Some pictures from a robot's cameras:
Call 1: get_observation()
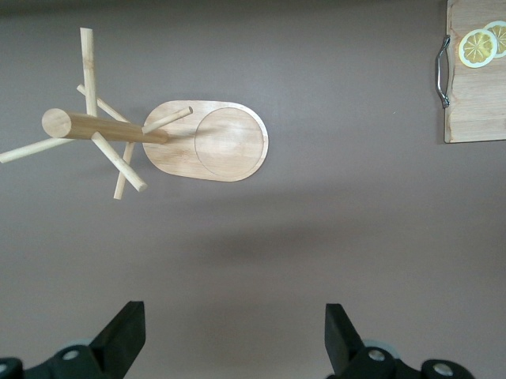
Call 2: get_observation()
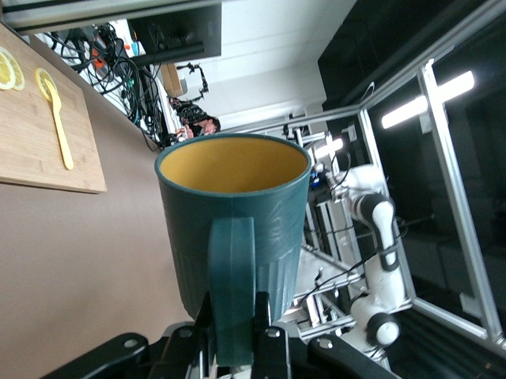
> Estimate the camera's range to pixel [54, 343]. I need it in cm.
Around 40.9 cm.
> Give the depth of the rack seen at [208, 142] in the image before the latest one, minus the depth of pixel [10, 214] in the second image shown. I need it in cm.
15.1 cm.
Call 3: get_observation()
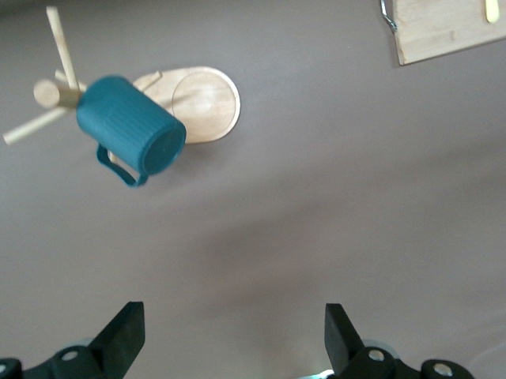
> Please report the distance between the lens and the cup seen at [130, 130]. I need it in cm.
Around 32.8 cm.
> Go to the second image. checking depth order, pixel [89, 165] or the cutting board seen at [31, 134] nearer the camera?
The cutting board seen at [31, 134].
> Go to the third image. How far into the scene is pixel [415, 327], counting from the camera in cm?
Around 70.2 cm.
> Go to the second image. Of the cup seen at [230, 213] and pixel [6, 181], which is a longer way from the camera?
Pixel [6, 181].
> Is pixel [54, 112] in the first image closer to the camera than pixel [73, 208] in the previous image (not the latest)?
Yes.
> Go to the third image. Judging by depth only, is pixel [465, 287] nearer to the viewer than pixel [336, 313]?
No.
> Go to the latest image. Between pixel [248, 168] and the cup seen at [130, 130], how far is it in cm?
Around 30.9 cm.
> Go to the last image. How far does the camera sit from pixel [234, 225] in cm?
Around 63.5 cm.
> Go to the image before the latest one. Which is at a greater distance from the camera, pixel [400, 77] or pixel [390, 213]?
Pixel [400, 77].
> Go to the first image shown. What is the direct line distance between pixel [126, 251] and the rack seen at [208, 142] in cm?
Around 25.6 cm.
